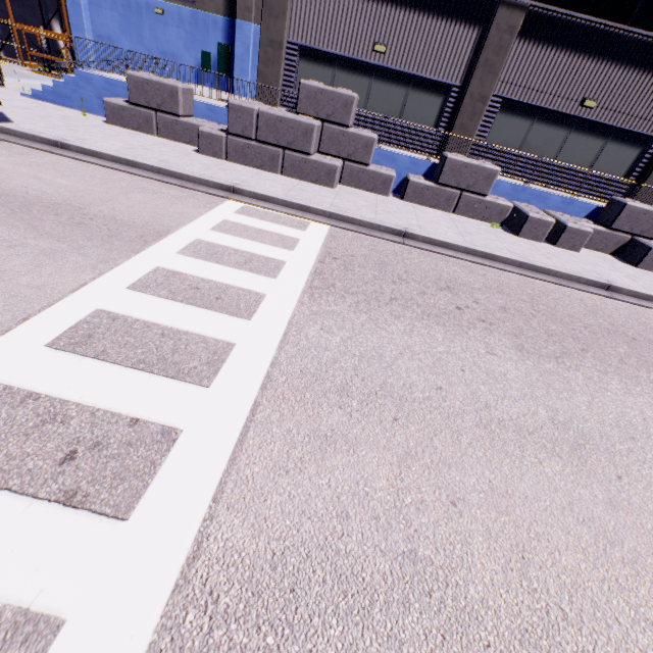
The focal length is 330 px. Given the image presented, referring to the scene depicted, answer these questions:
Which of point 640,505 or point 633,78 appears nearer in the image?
point 640,505

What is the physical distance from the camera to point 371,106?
1323 cm

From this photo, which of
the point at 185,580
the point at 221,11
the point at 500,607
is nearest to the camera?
the point at 185,580

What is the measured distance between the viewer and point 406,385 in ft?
14.3

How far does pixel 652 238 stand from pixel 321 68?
13.9 meters

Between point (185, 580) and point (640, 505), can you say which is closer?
point (185, 580)

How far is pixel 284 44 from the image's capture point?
1227 centimetres

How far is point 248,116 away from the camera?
10.7m

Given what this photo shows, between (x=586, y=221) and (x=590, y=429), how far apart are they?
1131 centimetres

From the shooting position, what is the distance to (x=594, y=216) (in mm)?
12672

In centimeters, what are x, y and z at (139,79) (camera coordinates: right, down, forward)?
(-651, -860, 1135)

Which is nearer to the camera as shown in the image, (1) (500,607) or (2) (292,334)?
(1) (500,607)

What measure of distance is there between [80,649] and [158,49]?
27350 millimetres

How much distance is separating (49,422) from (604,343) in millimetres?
8995

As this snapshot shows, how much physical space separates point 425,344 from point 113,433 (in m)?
4.25

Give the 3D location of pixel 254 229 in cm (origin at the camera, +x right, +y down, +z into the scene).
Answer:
(-169, -228, 766)

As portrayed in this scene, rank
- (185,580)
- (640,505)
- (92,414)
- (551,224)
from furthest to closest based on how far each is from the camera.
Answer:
(551,224), (640,505), (92,414), (185,580)

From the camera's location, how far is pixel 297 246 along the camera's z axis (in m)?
7.36

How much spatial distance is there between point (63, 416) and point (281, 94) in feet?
42.9

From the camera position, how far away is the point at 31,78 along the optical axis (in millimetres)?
18578

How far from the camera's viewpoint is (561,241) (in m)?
11.4

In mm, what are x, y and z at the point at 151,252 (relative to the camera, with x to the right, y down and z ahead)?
(-3084, -1304, 5754)

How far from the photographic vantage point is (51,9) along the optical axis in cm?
2423
